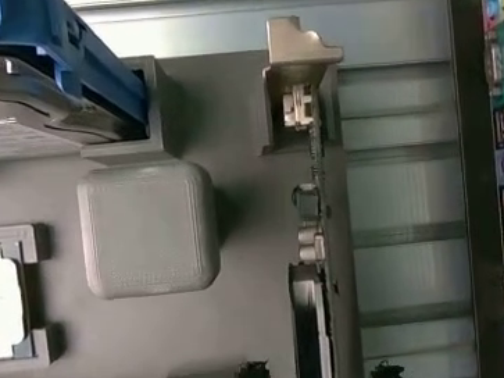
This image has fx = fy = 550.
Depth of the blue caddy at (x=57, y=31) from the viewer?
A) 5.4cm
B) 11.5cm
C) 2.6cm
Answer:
B
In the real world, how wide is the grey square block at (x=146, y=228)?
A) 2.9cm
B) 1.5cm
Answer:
A
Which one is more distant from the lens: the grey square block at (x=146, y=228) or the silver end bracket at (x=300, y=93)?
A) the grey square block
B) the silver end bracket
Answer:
B
